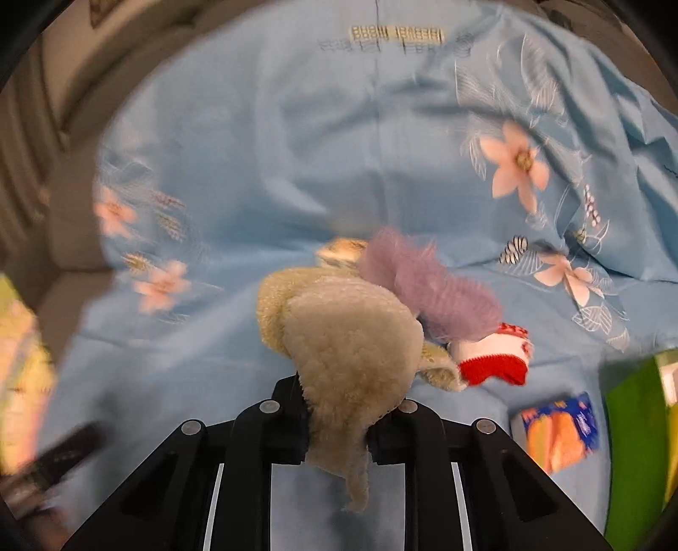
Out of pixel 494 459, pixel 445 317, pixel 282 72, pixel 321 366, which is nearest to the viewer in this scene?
pixel 494 459

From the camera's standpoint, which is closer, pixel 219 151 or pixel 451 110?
pixel 451 110

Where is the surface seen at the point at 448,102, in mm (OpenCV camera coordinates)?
(111, -185, 193)

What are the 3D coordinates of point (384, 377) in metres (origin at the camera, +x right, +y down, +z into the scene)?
(0.015, 0.029, 0.081)

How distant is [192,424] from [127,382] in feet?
0.87

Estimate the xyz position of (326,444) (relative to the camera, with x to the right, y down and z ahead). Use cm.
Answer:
(-0.4, 5.8, 8.6)

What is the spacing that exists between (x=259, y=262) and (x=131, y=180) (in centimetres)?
27.6

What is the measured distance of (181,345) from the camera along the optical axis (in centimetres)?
25.5

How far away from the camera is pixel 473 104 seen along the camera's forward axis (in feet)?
0.60

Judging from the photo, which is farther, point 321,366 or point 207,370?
point 207,370

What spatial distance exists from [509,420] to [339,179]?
27.7 centimetres

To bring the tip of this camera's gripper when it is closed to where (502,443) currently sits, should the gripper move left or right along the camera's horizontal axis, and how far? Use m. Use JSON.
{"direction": "right", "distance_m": 0.048}

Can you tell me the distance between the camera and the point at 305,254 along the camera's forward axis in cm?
33.6

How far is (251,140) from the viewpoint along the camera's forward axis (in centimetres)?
25.3

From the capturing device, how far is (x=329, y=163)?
0.25m

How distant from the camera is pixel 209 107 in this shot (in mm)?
239

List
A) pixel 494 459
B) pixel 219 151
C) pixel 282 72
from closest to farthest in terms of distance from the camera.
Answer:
pixel 494 459
pixel 282 72
pixel 219 151

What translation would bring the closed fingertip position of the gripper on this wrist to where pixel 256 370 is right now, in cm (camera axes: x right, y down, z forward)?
(-7.7, 4.0, 10.1)

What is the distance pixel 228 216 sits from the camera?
0.32 metres

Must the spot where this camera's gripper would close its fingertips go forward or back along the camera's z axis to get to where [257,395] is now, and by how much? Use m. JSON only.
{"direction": "forward", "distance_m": 0.082}

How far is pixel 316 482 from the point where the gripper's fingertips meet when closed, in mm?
109

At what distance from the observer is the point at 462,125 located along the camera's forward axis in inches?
7.88

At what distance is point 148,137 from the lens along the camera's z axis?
0.27 m

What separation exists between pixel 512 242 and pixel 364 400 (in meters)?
0.27

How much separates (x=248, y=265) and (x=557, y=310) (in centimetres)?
39.0

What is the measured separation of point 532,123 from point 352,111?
0.626 ft

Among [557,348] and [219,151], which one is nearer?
[557,348]
